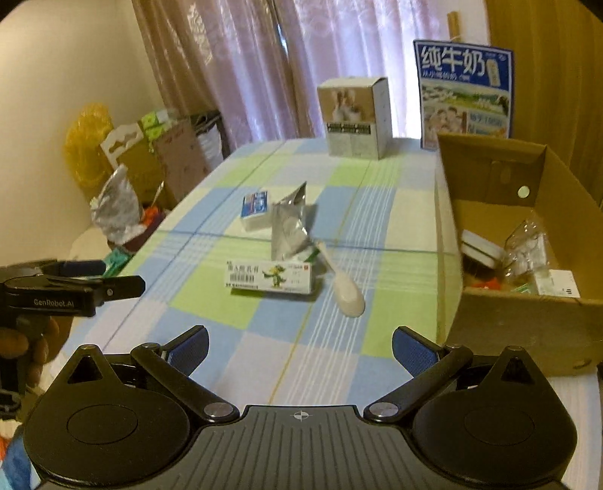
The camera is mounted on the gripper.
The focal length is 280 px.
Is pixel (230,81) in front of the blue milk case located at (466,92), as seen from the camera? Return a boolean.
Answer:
False
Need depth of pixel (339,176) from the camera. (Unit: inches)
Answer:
22.9 in.
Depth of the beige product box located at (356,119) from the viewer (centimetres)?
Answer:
55.9 cm.
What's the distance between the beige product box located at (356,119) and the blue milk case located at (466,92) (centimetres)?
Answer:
25.9 cm.
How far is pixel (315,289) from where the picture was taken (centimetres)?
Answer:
37.6 cm.
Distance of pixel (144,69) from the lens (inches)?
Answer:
56.1 in.
